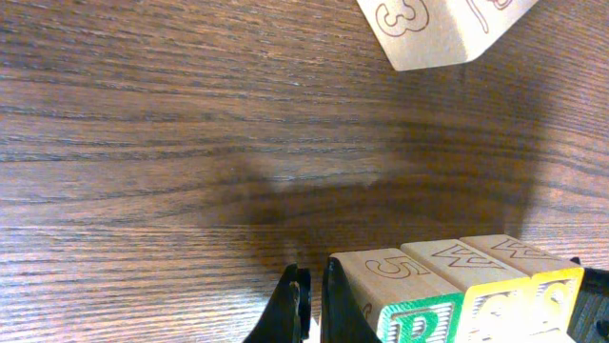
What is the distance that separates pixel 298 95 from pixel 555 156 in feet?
0.431

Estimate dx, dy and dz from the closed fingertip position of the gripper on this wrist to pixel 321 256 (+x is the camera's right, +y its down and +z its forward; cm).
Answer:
(0.6, -0.5, 1.0)

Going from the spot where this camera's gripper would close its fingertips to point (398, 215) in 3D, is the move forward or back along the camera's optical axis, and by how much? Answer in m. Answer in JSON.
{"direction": "forward", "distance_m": 0.019}

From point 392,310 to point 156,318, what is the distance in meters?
0.067

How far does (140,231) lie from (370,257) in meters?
0.072

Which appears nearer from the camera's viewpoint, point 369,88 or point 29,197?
point 29,197

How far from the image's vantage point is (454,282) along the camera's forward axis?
0.093 metres

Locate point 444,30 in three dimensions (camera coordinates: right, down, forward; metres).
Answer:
(0.033, -0.034, 0.073)

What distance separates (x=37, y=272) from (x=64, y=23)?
0.059 m

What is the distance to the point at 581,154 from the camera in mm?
151

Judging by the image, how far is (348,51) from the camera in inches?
3.69

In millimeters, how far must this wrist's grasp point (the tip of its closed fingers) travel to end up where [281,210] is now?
23

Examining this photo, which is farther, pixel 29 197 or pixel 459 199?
pixel 459 199

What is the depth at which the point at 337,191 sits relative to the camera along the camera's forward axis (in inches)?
4.03

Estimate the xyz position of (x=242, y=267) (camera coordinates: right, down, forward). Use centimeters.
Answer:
(-1.9, 2.9, 9.5)

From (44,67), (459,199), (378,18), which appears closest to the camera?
(44,67)

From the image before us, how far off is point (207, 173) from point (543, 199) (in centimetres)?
15.5

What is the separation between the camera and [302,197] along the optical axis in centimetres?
9.8

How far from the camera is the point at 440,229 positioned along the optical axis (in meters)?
0.124

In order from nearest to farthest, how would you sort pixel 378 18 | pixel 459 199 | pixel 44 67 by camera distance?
1. pixel 44 67
2. pixel 378 18
3. pixel 459 199

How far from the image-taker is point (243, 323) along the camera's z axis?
0.327 ft

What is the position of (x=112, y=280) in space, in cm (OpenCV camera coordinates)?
(-5.2, 2.9, 8.2)

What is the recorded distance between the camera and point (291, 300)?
2.91 inches

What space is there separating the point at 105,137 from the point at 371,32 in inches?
3.16

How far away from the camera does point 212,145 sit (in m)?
0.085

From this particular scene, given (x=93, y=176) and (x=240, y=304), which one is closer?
(x=93, y=176)

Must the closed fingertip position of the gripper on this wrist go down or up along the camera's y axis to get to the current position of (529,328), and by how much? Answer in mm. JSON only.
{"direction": "down", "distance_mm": 20}
